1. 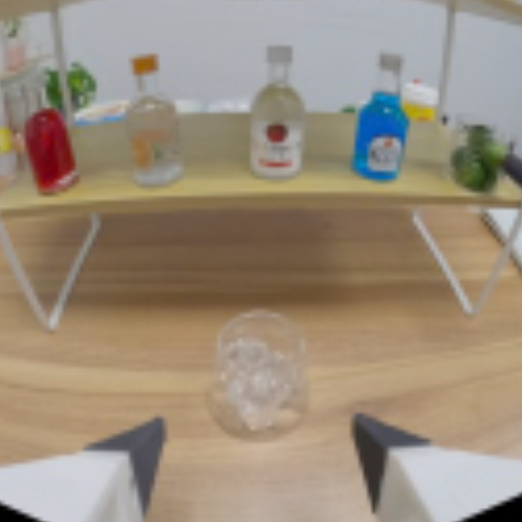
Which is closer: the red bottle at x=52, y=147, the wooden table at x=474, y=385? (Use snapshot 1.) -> red bottle
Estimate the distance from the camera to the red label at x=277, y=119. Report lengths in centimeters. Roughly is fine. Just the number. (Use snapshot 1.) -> 24
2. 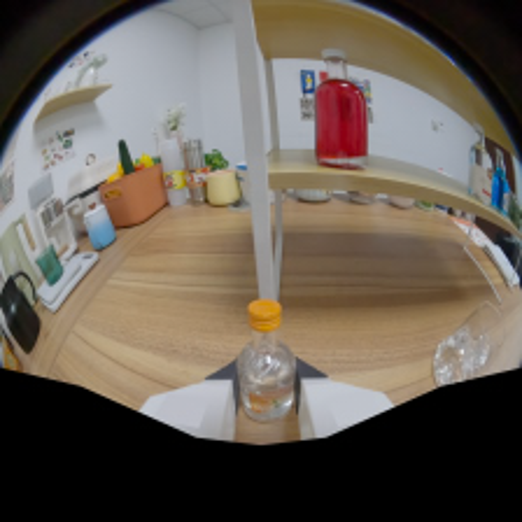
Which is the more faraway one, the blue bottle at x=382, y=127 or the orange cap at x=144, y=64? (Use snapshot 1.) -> blue bottle
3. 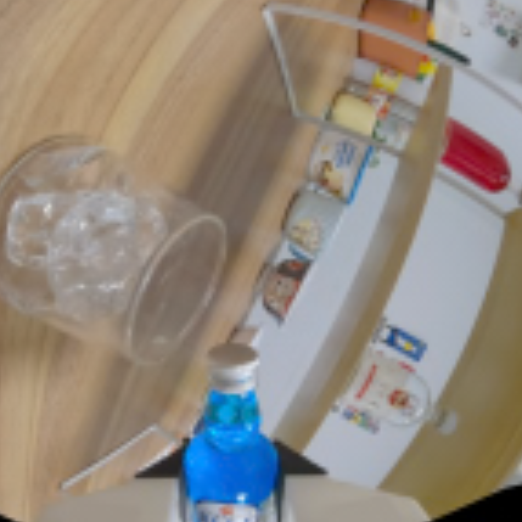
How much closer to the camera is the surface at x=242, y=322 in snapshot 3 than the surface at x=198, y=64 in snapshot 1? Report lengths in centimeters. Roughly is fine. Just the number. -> 113
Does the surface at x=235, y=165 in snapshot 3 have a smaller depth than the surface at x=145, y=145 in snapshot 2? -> yep
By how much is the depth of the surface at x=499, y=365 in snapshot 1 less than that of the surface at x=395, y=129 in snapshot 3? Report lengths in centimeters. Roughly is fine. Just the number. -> 111
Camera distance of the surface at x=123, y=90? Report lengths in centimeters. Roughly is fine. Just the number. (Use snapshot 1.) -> 184
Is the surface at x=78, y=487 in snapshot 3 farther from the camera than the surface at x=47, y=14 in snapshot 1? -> nope
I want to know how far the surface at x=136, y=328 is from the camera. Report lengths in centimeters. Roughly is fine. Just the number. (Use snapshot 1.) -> 36
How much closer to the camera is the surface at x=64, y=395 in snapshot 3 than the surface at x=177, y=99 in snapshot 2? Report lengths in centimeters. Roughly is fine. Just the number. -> 89
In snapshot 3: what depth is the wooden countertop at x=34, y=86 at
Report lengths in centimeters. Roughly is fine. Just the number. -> 9
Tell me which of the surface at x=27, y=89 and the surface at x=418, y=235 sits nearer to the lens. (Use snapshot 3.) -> surface at x=27, y=89
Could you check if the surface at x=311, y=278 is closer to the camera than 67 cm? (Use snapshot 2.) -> yep
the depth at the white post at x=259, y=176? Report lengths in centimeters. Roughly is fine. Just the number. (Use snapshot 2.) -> 11
